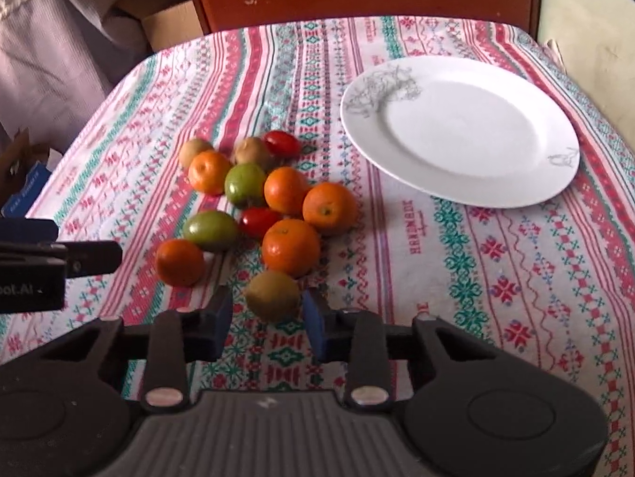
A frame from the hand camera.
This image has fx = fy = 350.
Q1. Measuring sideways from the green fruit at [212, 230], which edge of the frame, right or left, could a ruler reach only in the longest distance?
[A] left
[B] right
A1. B

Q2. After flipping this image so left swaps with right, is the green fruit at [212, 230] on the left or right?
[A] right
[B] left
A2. A

